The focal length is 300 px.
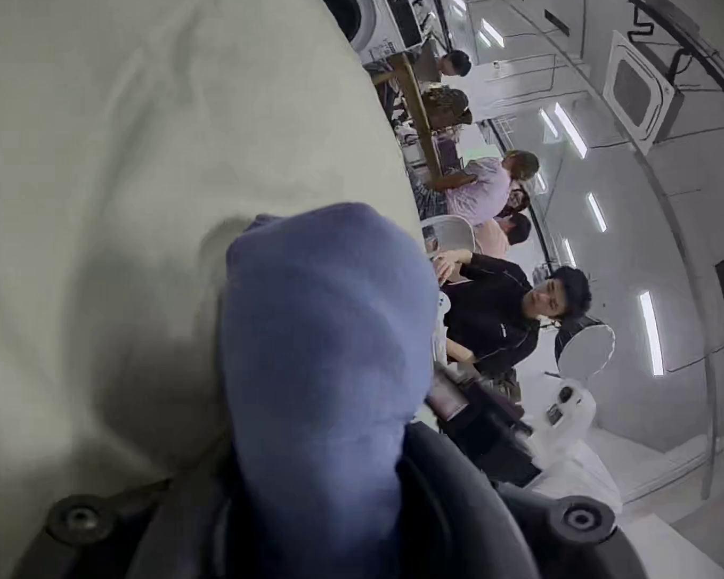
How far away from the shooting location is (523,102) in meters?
5.55

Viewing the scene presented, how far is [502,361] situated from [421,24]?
1.66 meters

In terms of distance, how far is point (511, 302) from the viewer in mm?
1204

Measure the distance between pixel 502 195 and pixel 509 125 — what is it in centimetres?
687.9

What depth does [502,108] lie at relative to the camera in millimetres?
5746

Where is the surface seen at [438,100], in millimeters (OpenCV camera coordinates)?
(435, -998, 1396)

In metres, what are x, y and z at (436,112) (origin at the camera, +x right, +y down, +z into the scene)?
(0.418, -0.925, 1.405)

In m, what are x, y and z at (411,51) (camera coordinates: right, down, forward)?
(0.294, -1.220, 1.247)

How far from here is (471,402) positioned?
0.22 metres

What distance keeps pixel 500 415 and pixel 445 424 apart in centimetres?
4.3

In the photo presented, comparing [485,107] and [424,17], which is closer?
[424,17]

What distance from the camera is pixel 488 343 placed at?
47.34 inches

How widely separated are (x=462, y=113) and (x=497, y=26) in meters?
7.11

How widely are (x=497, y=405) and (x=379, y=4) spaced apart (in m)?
1.32

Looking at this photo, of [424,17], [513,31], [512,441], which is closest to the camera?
[512,441]

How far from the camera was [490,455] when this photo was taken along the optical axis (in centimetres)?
18.2

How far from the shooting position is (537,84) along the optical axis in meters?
5.12

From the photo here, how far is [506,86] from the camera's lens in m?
5.27

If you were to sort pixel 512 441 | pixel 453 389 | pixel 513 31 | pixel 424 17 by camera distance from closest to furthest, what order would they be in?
pixel 512 441 → pixel 453 389 → pixel 424 17 → pixel 513 31

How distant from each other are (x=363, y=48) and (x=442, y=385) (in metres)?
1.36

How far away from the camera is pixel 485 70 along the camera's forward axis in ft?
17.34

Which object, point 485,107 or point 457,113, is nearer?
point 457,113

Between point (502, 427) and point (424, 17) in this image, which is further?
point (424, 17)
